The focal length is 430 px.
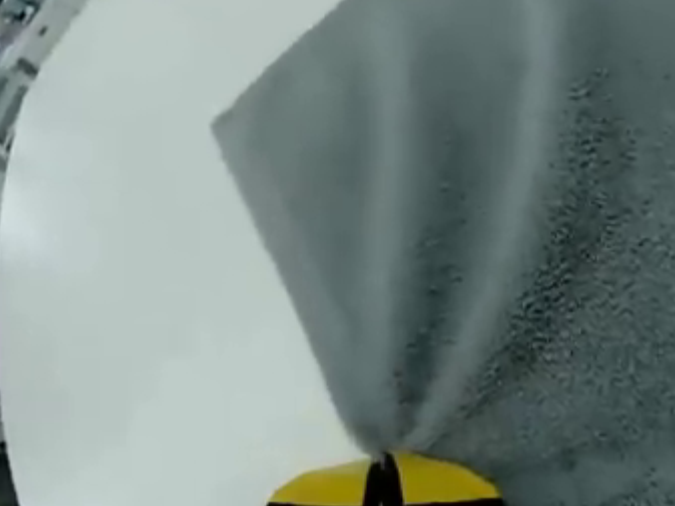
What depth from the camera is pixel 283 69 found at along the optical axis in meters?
0.214

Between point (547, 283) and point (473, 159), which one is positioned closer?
point (547, 283)

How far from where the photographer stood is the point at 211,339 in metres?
0.184

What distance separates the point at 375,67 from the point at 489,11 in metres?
0.058

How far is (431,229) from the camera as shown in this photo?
0.468 ft

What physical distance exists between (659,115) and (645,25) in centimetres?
4.5

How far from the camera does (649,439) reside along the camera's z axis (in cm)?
8.4

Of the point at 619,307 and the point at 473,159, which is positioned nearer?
the point at 619,307

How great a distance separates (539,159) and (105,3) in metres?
0.805

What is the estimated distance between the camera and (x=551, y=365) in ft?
0.355

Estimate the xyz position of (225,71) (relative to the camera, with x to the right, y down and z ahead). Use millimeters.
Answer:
(-72, -115, 245)

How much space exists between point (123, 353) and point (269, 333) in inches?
4.57

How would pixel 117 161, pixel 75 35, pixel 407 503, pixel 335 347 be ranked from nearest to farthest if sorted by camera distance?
1. pixel 407 503
2. pixel 335 347
3. pixel 117 161
4. pixel 75 35

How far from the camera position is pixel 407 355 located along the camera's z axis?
0.134m

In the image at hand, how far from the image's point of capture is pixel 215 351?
181 mm

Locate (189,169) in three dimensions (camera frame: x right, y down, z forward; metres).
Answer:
(-0.085, -0.049, 0.230)

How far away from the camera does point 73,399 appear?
0.817 ft

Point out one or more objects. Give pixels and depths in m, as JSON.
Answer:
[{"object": "grey towel", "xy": [619, 195], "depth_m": 0.108}, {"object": "white table", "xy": [137, 255], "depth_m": 0.237}]
